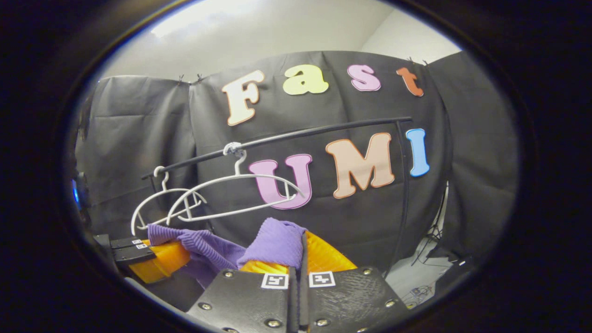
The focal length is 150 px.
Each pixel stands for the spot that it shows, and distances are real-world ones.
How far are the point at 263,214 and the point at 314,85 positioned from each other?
0.805m

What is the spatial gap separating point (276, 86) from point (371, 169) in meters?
0.693

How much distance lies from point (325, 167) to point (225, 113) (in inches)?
24.95

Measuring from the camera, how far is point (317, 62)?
668 millimetres

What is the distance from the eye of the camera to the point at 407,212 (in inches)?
25.47

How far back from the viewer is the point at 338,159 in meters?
0.646

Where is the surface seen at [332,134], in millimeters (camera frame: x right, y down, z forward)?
(171, -168, 668)

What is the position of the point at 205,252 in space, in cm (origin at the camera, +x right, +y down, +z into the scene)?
(-9.8, 10.4, 11.3)

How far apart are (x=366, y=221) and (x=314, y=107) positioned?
0.721 m

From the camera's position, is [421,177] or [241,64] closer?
[421,177]

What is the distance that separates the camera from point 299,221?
2.320 ft

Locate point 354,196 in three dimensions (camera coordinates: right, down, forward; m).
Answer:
(0.286, 0.166, 0.679)

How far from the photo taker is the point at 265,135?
708 millimetres

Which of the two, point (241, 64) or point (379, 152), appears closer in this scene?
point (379, 152)

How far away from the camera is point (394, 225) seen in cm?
66.7

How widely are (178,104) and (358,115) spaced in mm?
984

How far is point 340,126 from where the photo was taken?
1.166ft

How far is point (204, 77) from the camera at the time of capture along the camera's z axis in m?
0.708

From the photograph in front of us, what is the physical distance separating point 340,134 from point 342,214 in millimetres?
445

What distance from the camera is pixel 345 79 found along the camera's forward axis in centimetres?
66.4
